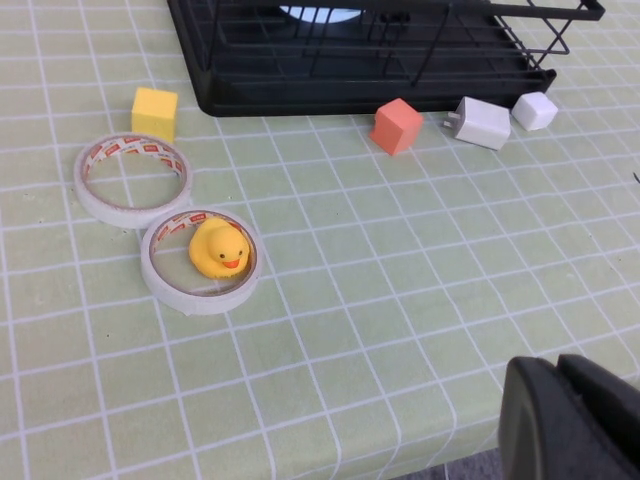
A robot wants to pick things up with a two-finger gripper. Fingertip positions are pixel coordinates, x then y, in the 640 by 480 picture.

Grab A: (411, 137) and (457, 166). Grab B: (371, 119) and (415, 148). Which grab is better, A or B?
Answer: B

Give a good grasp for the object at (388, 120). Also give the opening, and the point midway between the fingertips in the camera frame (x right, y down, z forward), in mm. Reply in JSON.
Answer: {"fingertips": [[368, 118], [417, 151]], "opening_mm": 63, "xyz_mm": [79, -118, 625]}

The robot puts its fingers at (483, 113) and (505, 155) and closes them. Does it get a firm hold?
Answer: Yes

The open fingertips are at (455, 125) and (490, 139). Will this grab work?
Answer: No

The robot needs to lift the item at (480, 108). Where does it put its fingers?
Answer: [[437, 118], [508, 146]]

